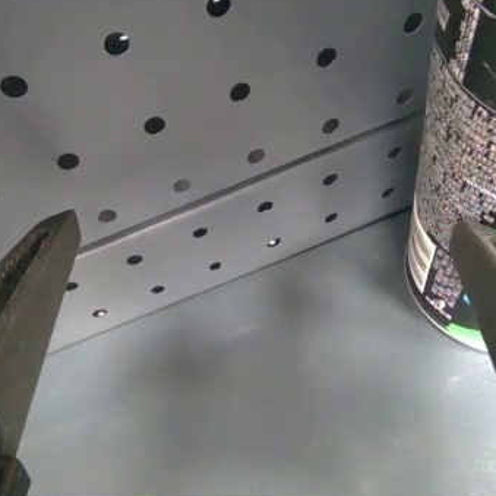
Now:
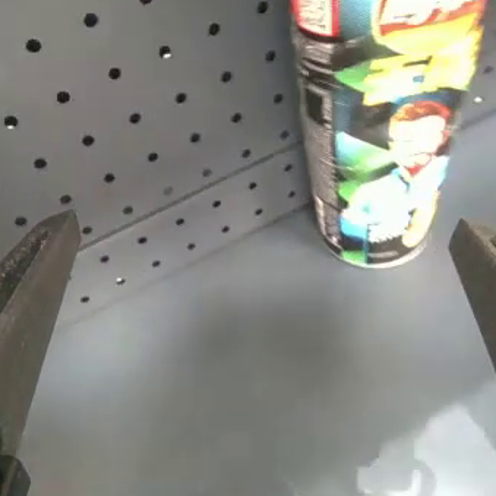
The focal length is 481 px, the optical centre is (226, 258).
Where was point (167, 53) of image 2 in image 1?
out of view
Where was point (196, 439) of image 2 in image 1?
out of view
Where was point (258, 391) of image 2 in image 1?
out of view
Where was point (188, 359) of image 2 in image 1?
[198, 463]
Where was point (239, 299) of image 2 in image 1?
[287, 361]
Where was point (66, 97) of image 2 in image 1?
out of view
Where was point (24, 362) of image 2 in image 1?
on the gripper
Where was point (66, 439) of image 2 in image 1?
out of view
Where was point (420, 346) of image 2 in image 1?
out of view
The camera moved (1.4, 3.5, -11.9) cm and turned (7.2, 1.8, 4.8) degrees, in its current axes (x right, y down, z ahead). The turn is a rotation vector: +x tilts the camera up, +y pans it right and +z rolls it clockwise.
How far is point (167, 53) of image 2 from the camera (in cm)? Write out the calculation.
Match in image 1: out of view, so can't triangulate
Estimated depth ≈ 21.8 cm
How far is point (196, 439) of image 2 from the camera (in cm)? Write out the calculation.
Match in image 1: out of view, so can't triangulate
Estimated depth ≈ 24.5 cm
